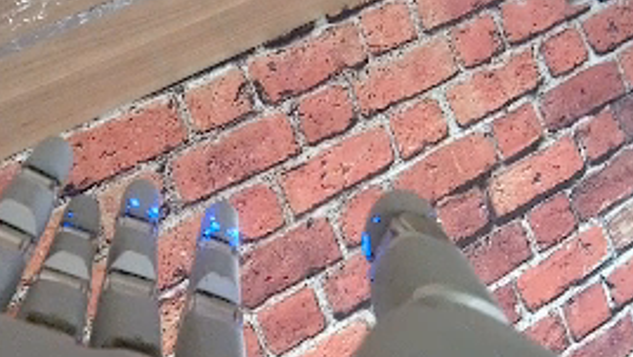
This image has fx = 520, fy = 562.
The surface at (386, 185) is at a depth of 762 mm.
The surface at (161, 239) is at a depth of 603 mm.
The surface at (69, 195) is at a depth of 556 mm.
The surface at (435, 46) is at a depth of 834 mm.
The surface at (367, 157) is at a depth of 756 mm.
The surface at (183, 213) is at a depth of 620 mm.
